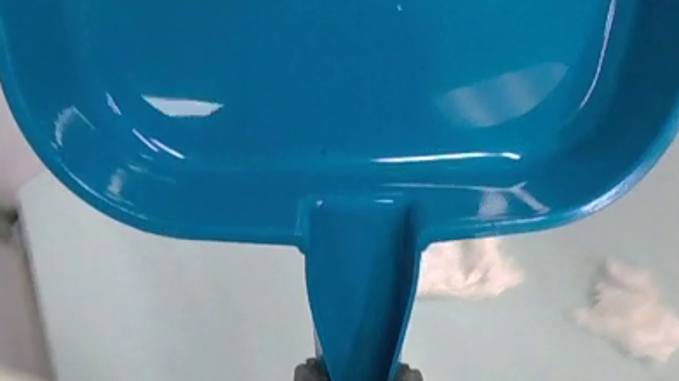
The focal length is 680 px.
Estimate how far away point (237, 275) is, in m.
0.578
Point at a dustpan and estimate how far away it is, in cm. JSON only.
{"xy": [357, 65], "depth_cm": 13.2}
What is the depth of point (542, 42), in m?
0.131
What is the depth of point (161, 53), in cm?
12.9
